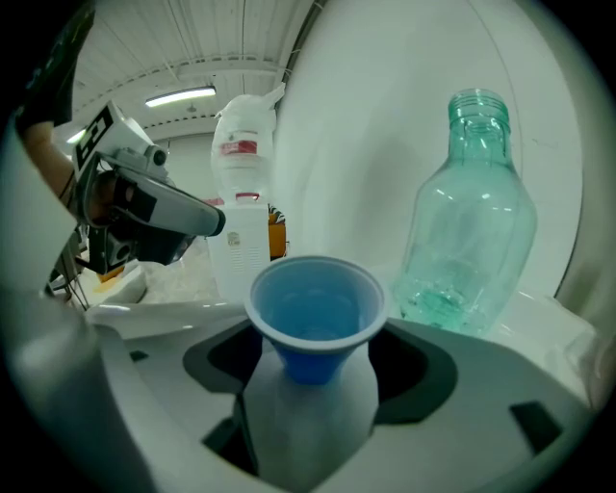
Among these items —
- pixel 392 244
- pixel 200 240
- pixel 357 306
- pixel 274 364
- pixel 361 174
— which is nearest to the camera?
pixel 357 306

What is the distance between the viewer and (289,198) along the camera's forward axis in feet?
4.744

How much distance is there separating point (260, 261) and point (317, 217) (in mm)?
378

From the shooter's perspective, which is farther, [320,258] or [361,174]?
[361,174]

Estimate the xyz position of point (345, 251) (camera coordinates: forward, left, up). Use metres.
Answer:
(0.544, -0.129, -0.029)

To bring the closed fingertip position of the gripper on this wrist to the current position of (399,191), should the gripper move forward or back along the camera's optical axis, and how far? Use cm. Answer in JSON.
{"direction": "forward", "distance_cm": 19.0}

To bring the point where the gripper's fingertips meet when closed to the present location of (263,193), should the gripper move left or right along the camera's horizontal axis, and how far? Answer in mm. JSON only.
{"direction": "left", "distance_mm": 220}

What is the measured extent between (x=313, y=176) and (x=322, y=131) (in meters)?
0.254

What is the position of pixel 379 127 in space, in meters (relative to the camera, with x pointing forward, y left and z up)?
(0.315, -0.188, 0.320)

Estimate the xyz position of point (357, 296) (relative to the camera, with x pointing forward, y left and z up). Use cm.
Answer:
(8.4, -2.8, -3.2)

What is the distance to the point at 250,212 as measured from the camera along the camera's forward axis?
1.898 ft

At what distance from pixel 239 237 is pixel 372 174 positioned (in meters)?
0.559

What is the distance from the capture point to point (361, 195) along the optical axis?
0.431 m

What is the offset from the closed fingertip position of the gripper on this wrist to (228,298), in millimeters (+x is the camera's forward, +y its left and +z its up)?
(555, 415, -227)

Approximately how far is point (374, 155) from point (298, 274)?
41.7 centimetres

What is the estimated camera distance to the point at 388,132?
0.293 metres

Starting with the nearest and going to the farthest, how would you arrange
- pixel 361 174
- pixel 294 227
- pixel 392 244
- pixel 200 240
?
pixel 392 244
pixel 361 174
pixel 294 227
pixel 200 240

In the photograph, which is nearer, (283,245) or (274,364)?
(274,364)

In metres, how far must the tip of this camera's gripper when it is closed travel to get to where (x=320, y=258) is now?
0.046

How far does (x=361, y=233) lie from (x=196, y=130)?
459.4 cm

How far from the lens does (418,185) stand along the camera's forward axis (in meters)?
0.250

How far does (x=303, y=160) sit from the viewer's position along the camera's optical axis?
0.961m

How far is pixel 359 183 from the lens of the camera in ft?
1.419

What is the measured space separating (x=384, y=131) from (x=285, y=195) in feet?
4.768

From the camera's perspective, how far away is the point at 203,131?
2569 millimetres

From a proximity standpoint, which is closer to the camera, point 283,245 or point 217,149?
point 217,149

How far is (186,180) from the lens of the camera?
2846mm
